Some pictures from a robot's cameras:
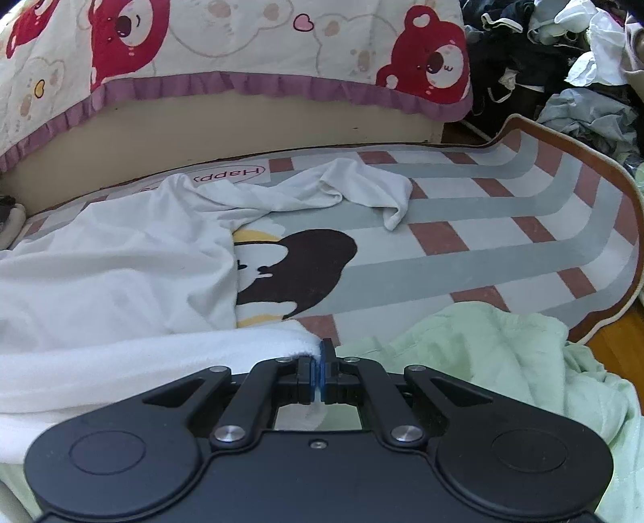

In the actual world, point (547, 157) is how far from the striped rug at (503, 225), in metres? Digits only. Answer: 0.245
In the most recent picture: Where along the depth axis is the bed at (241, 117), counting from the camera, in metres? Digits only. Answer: 0.518
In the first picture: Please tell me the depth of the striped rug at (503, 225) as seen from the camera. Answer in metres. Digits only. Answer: 0.421
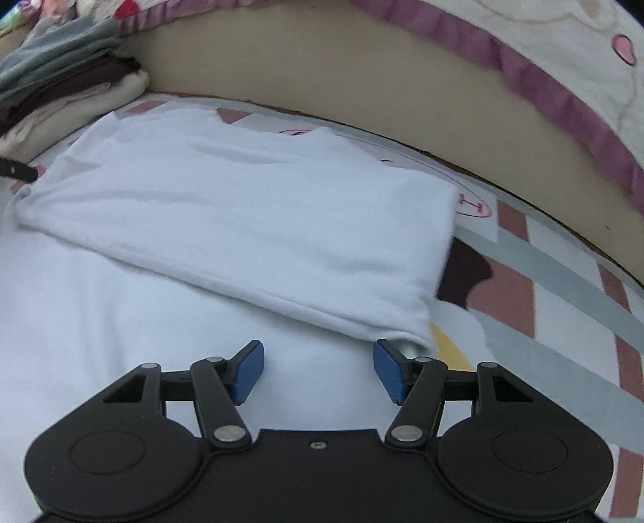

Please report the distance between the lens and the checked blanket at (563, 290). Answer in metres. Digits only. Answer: 0.236
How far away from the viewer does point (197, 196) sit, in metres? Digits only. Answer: 0.236
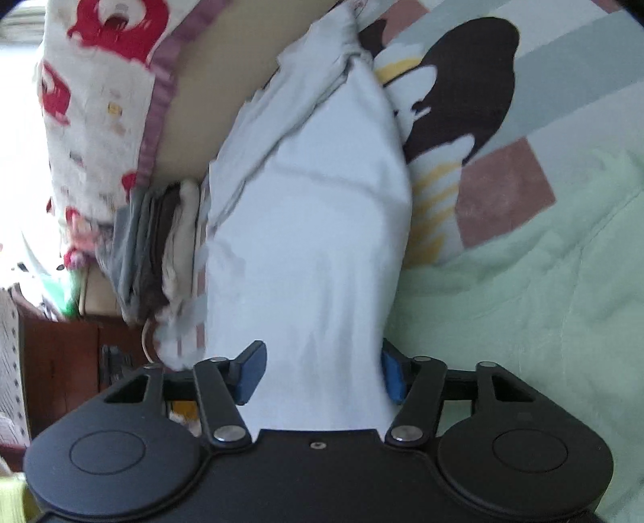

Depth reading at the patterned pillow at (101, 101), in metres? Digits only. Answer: 0.443
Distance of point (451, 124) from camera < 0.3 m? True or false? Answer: true
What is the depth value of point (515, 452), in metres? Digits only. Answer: 0.044
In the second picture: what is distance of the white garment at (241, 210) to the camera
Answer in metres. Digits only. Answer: 0.227
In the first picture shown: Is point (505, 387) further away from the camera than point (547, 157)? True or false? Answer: false
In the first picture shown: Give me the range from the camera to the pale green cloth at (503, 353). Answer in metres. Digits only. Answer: 0.186
